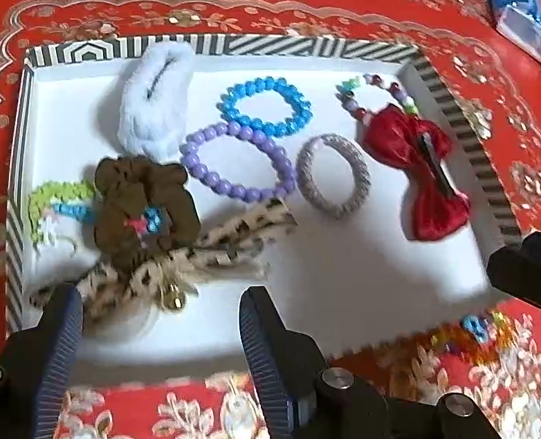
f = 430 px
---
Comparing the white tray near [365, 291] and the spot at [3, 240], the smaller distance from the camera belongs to the spot at [3, 240].
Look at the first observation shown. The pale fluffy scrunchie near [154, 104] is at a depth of 0.228 m.
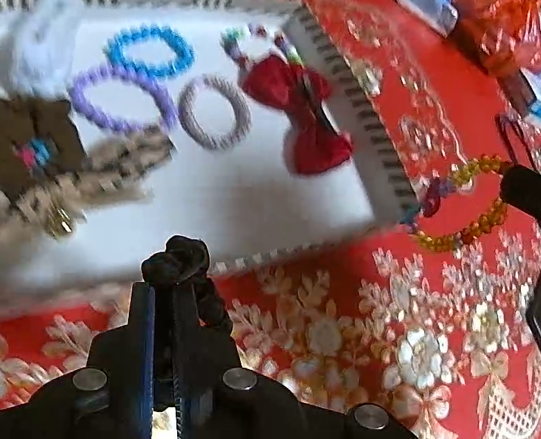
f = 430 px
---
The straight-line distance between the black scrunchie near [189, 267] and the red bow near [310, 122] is 0.230 m.
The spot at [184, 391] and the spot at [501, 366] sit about 0.383 m from each other.
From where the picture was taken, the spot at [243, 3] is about 0.340 m away.
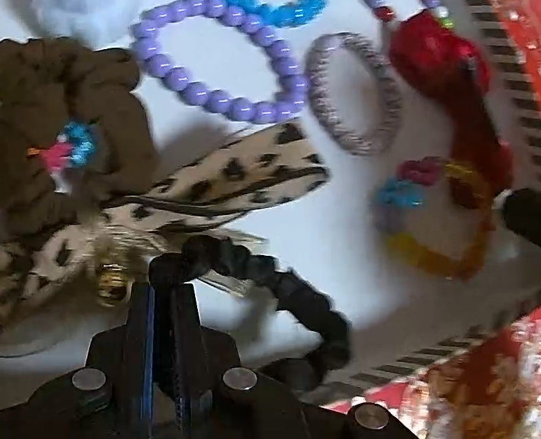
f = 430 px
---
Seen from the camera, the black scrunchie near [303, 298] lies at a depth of 0.137 m.
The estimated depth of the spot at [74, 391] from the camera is 0.068 m.
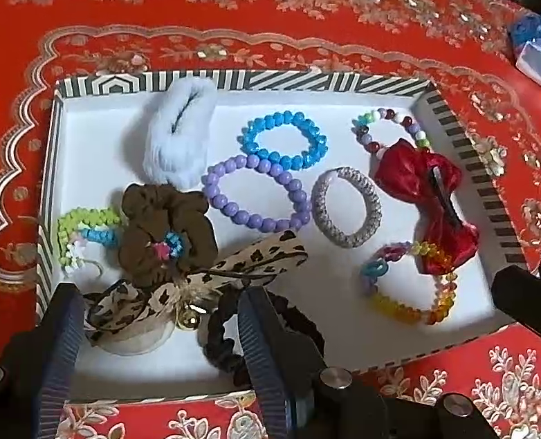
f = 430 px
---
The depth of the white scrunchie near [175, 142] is 0.248 m.
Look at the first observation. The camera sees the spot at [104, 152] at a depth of 0.257 m.
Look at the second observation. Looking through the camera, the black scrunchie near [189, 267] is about 0.120 m away.
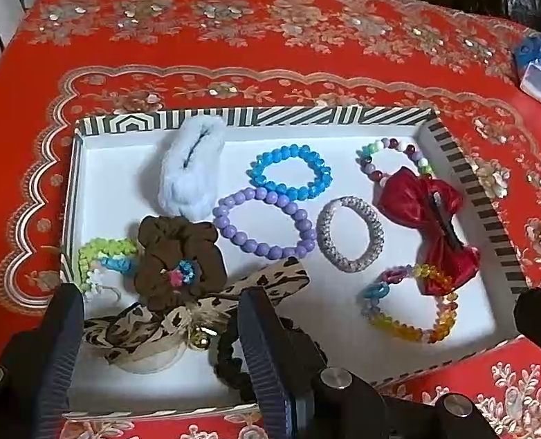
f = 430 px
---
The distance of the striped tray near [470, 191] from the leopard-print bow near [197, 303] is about 0.254 m.
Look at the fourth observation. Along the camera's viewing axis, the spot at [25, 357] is 0.075 m out.
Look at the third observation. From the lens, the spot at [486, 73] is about 0.227 m away.
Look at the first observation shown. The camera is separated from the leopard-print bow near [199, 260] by 0.220 m.
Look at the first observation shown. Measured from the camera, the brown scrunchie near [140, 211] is 0.222 m away.
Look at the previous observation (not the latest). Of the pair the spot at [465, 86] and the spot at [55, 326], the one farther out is the spot at [465, 86].
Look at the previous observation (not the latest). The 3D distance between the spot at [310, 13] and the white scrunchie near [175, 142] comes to 0.300 m.
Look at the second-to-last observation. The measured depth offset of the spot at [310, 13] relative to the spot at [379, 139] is 0.098 m.
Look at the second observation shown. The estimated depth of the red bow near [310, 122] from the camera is 0.326 m.
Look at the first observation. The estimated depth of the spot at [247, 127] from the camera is 0.286 m.
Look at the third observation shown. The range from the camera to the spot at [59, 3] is 0.119 m.
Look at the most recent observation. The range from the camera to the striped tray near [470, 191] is 0.349 m.
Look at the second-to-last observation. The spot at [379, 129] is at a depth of 0.363 m.
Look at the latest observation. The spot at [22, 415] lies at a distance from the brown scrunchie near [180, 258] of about 0.202 m.
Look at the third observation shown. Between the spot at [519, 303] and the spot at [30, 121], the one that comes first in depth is the spot at [30, 121].
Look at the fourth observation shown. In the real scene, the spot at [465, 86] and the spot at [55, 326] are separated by 0.497 m, point to point.
